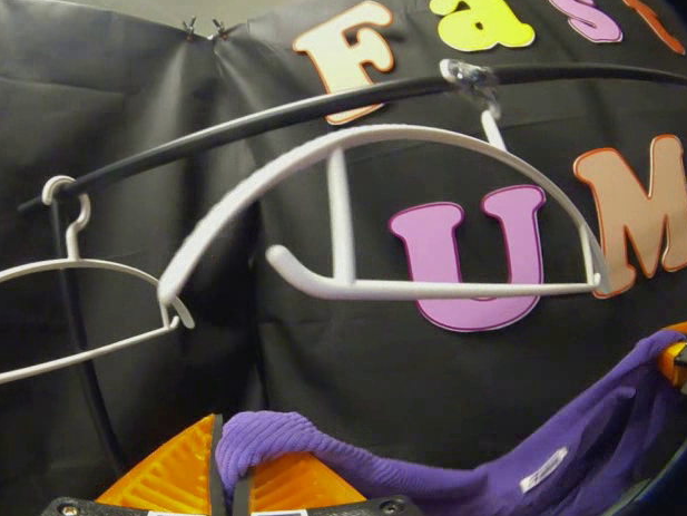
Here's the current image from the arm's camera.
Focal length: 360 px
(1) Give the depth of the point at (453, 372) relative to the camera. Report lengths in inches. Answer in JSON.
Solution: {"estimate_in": 25.8}
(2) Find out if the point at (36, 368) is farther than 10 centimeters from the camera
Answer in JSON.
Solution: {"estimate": true}
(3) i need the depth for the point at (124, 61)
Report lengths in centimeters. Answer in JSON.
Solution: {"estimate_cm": 56.3}
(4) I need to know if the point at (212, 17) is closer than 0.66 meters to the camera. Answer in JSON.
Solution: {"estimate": false}
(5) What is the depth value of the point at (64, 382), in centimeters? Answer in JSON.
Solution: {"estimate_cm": 38.1}
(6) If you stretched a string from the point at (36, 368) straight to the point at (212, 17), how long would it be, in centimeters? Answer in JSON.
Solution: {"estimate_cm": 132.7}
